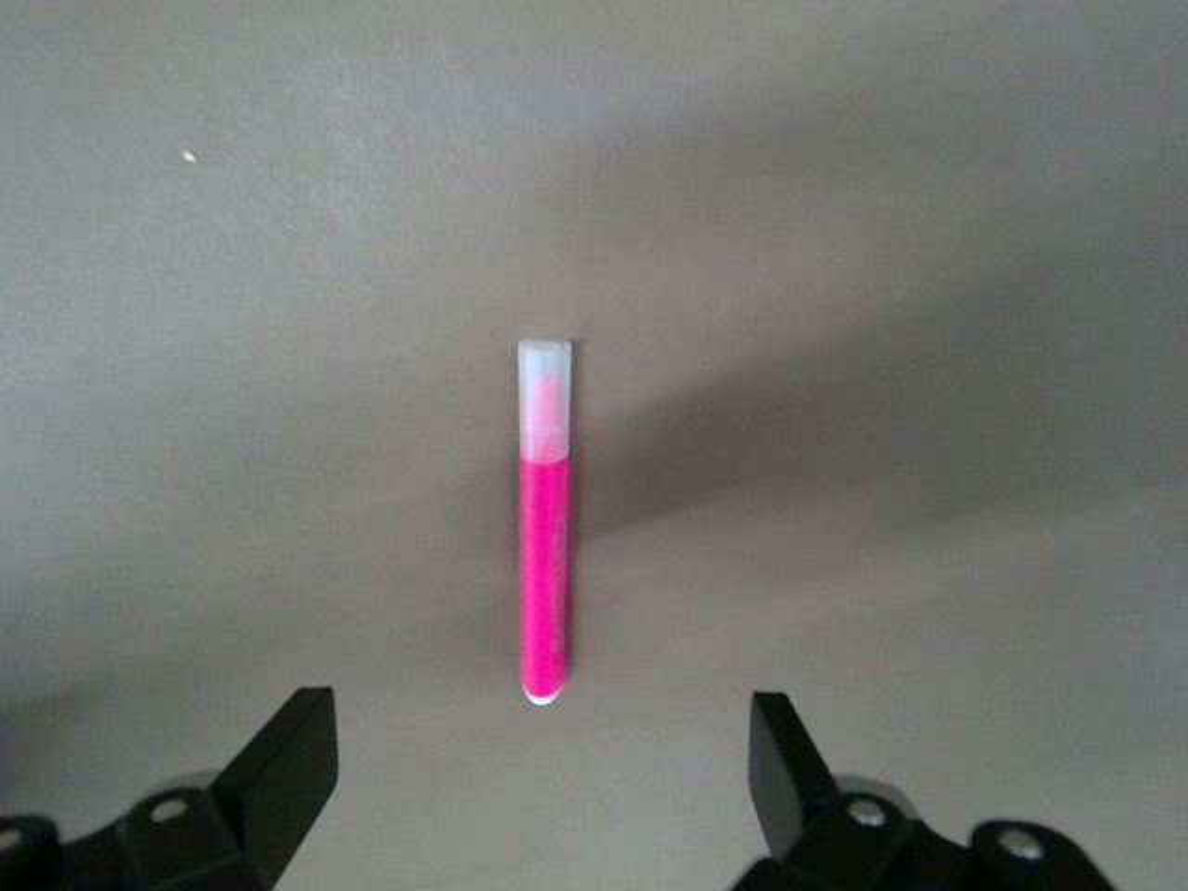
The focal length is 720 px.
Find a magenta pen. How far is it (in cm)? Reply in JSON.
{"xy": [541, 539], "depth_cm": 23.8}
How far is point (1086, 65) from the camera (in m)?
0.188
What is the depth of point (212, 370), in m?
0.229
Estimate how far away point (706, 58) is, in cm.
19.0
